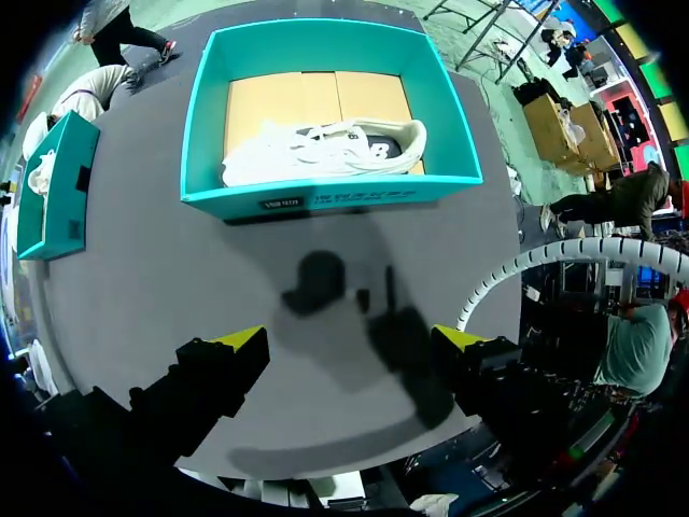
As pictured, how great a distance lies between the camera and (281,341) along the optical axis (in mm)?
337

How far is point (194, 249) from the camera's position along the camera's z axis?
0.31 metres

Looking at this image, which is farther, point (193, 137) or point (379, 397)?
point (379, 397)

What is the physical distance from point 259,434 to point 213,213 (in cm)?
42.3

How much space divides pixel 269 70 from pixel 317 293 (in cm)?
42.2

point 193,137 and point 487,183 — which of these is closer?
point 193,137

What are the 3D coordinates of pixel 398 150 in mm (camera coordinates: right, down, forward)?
(77, -152, 327)

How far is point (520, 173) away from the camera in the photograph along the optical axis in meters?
1.43

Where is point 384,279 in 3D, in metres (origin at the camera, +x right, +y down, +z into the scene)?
(0.059, 0.053, 0.375)

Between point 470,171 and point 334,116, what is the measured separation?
9.73 inches

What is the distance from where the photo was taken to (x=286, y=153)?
10.16 inches

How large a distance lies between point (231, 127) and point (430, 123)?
0.34 m

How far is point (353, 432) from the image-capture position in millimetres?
355

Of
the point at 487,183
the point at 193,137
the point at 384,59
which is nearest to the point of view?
the point at 193,137

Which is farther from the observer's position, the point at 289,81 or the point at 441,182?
the point at 289,81

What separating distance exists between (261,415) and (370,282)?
1.087 ft

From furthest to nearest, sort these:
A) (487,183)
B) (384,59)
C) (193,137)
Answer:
(487,183) → (384,59) → (193,137)

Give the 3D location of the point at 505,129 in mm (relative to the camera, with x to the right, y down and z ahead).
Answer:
(1340, -1013, 1423)

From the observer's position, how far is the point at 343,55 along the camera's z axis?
12.27 inches

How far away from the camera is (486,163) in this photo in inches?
17.15

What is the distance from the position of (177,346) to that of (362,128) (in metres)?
0.48

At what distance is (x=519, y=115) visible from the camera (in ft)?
4.93

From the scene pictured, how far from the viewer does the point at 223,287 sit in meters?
0.32
